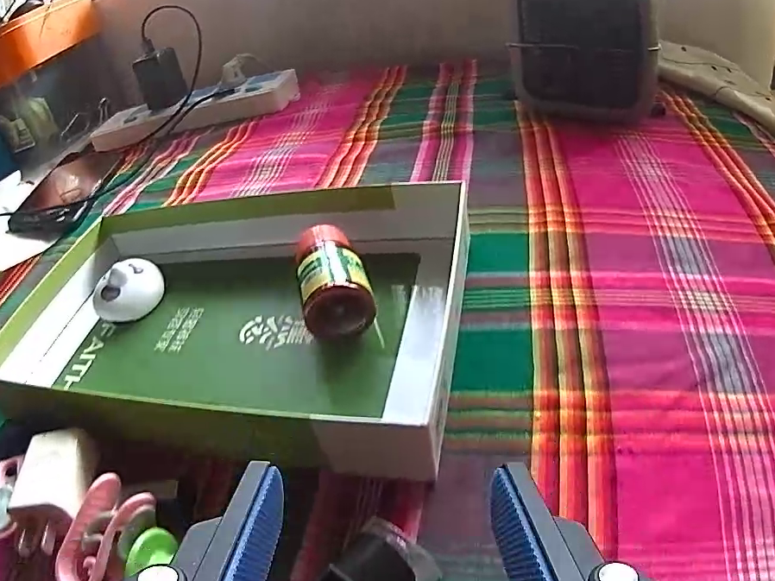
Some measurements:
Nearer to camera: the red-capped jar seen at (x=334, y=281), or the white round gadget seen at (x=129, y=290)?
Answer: The red-capped jar is in front.
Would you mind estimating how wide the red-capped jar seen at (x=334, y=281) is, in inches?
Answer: 1.2 inches
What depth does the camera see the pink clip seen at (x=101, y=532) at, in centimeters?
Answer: It's roughly 16.6 centimeters from the lens.
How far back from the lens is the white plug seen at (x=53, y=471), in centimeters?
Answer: Maybe 17.4 centimeters.
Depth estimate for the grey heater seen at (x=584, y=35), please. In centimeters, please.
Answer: The depth is 32.4 centimeters.
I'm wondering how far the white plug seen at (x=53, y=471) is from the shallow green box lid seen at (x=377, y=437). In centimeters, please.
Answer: About 12.8 centimeters, straight-line.
